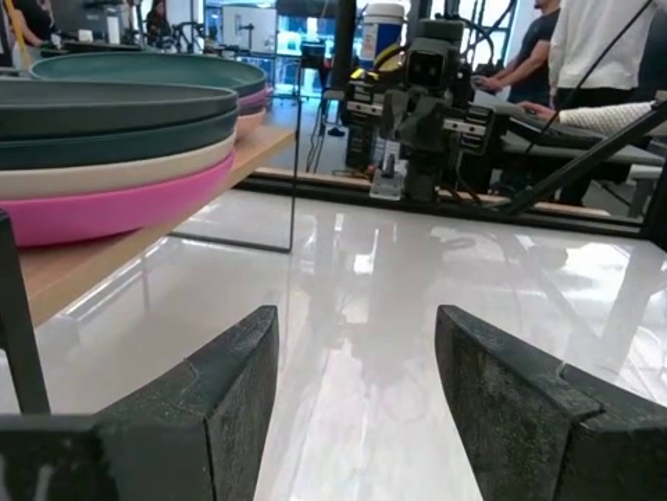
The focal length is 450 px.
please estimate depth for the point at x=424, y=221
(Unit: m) 0.724 metres
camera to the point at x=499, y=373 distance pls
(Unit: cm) 7.5 centimetres
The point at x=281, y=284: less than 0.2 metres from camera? No
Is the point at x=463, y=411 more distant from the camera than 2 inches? Yes
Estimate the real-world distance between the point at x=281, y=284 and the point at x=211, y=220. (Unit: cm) 21.1 centimetres
